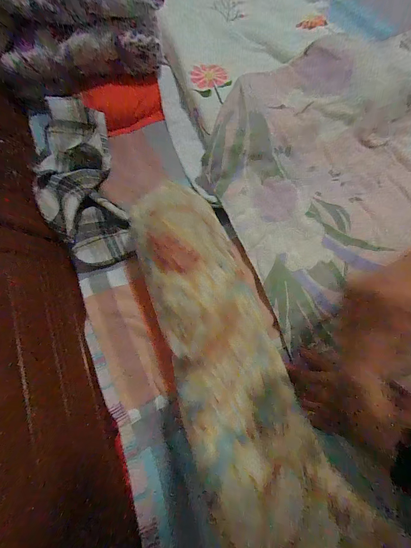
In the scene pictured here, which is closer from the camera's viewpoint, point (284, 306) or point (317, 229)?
point (284, 306)

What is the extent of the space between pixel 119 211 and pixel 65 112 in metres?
0.239

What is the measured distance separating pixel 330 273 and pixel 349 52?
0.478 metres

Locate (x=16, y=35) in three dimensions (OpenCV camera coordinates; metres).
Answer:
(-0.344, -0.433, 0.449)

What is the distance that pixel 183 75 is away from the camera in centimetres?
55.1

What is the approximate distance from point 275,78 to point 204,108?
0.158 metres

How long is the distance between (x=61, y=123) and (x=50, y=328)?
1.293 ft

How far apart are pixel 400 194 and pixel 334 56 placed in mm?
319

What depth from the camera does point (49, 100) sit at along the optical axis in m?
0.494

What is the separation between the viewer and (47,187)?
43.9cm

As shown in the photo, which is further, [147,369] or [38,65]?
[38,65]

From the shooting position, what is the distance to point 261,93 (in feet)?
1.607

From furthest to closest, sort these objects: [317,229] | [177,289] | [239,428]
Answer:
[317,229], [177,289], [239,428]

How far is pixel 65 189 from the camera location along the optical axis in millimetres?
422

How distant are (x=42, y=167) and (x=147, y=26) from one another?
0.344m

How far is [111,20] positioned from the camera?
46.8cm

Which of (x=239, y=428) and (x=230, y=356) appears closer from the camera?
(x=239, y=428)

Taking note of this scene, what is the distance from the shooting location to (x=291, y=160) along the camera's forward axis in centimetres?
48.5

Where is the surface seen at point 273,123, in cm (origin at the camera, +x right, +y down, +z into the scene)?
(13.5, -30.0, 49.3)

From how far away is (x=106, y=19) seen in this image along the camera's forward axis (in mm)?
466

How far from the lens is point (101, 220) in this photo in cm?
46.2

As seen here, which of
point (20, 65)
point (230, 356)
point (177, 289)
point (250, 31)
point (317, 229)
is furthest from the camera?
point (250, 31)

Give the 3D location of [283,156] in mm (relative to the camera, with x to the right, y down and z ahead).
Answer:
(153, -229, 484)
